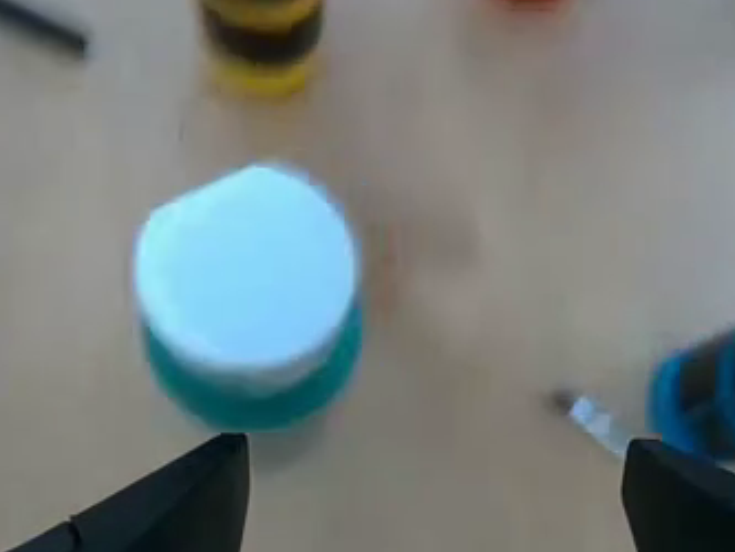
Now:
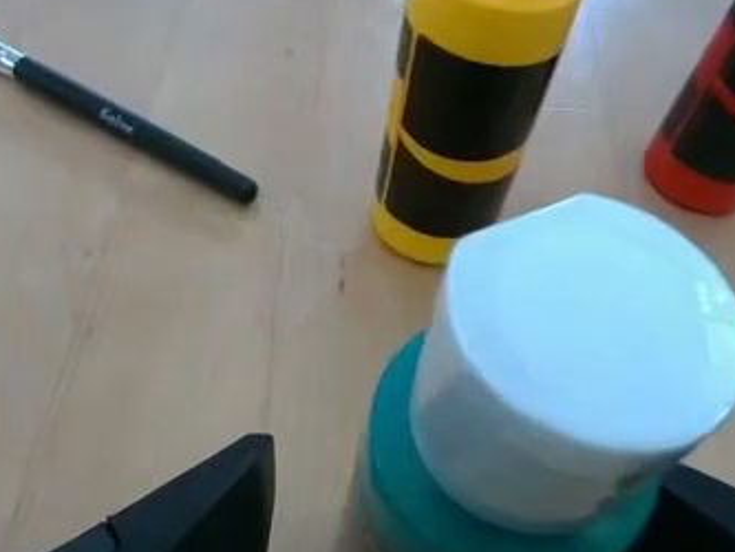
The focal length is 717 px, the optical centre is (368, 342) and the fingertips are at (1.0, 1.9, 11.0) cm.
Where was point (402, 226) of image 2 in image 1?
[229, 65]
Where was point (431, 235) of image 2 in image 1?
[257, 71]
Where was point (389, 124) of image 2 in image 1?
out of view
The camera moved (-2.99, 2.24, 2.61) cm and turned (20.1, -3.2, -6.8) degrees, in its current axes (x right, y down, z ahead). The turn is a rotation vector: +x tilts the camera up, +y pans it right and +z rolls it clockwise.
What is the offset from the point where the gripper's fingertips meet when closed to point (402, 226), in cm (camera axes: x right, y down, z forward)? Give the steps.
Same point in image 1: (229, 65)
Lens distortion: small
Without the rotation = (229, 65) rotated by (-20.1, 3.2, 6.8) degrees = (295, 319)
Parallax in x = 295 - 402 = -107 px
Pixels from centre = 295 - 368 = -73 px
Depth = (focal length * move right - pixels from centre * move ahead) / parallax = (717 * (-2.99) - (-73) * 2.61) / (-107) = (-2143.83 - (-190.53)) / (-107) = -1953.3 / (-107) = 18.3 cm
Right of the camera = (x - centre x) * depth / focal length = (402 - 368) * 18.3 / 717 = 0.9 cm
Down from the camera = (y - centre y) * depth / focal length = (226 - 342) * 18.3 / 717 = -3.0 cm
From the fingertips = (right, down, depth) - fingertips = (0.9, -3.0, 18.3) - (1.0, 1.9, 11.0) = (-0.1, -4.9, 7.3) cm
Between the fingers? no
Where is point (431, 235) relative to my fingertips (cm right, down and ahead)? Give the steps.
Same point in image 1: (257, 71)
Lens distortion: small
Without the rotation = (257, 71) rotated by (-20.1, 3.2, 6.8) degrees = (320, 327)
Parallax in x = 320 - 431 = -111 px
Pixels from centre = 320 - 368 = -48 px
Depth = (focal length * move right - pixels from centre * move ahead) / parallax = (717 * (-2.99) - (-48) * 2.61) / (-111) = (-2143.83 - (-125.28)) / (-111) = -2018.55 / (-111) = 18.2 cm
Right of the camera = (x - centre x) * depth / focal length = (431 - 368) * 18.2 / 717 = 1.6 cm
Down from the camera = (y - centre y) * depth / focal length = (235 - 342) * 18.2 / 717 = -2.7 cm
From the fingertips = (right, down, depth) - fingertips = (1.6, -2.7, 18.2) - (1.0, 1.9, 11.0) = (0.6, -4.6, 7.2) cm
Between the fingers? no
